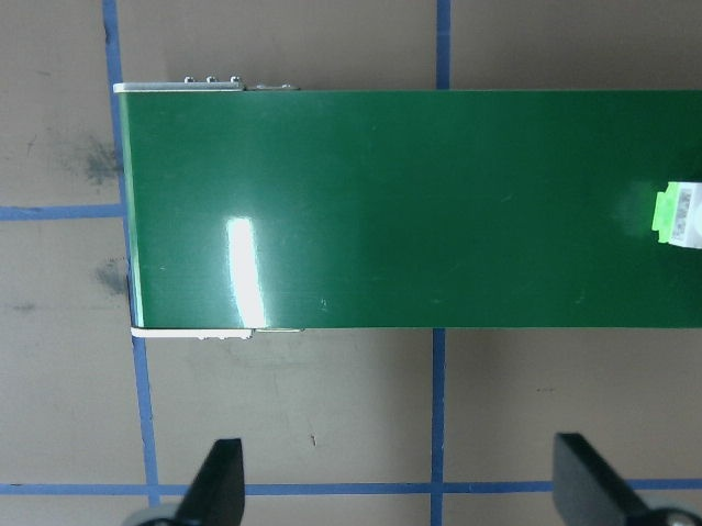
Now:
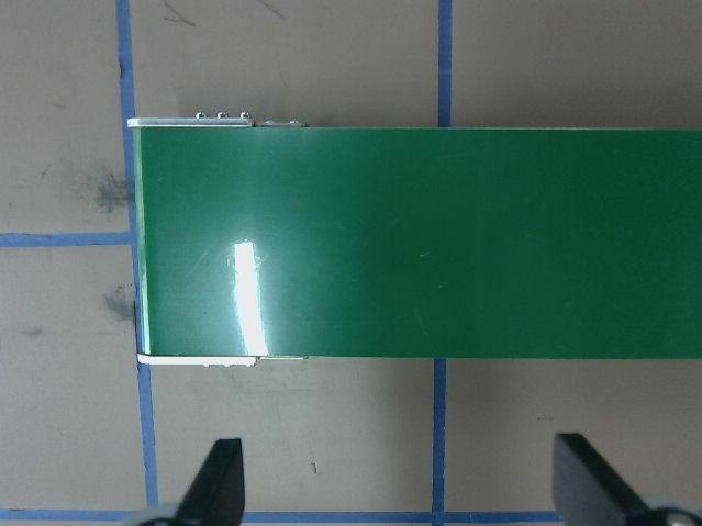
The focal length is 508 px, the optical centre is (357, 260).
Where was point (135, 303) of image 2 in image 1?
[128, 277]
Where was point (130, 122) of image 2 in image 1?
[115, 87]
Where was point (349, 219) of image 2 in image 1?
[345, 186]
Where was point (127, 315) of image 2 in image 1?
[121, 289]
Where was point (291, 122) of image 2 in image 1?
[284, 86]
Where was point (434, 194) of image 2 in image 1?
[432, 160]
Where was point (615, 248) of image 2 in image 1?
[619, 215]
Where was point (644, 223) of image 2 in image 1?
[648, 188]
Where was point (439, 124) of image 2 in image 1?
[438, 86]
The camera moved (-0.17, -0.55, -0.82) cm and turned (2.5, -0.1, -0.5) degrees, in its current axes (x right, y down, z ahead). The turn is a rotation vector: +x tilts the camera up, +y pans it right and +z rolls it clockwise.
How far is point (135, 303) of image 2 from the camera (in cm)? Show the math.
Same point in image 1: (128, 277)
Lens distortion: small
With the camera's turn undone = (128, 277) rotated by (-2.5, 0.1, 0.5) degrees = (128, 297)
Disparity in x = 128 − 135 = -7 px, too small to triangulate
Depth by eye ≈ 40.9 cm
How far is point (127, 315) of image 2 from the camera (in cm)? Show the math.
Same point in image 1: (121, 289)
Lens distortion: small
With the camera's turn undone = (121, 289) rotated by (-2.5, 0.1, 0.5) degrees = (121, 309)
Disparity in x = 121 − 127 = -6 px, too small to triangulate
Depth by eye ≈ 41.0 cm
